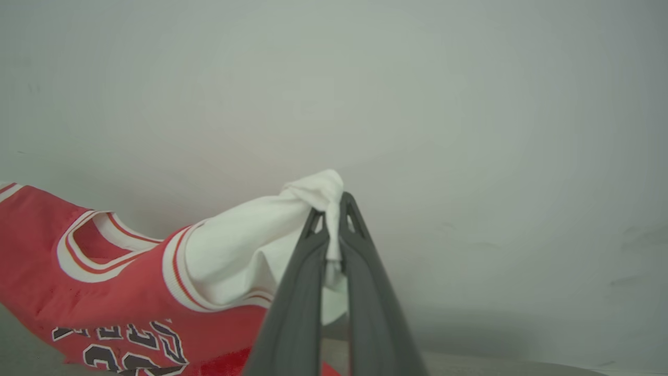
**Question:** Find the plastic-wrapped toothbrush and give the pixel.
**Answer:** The camera can't see the plastic-wrapped toothbrush from here.

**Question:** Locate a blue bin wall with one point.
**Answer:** There isn't a blue bin wall in this view.

**Question:** Guess how far the pale wall at (469, 104) is from the lens.
**Answer:** Somewhere near 9.6 in.

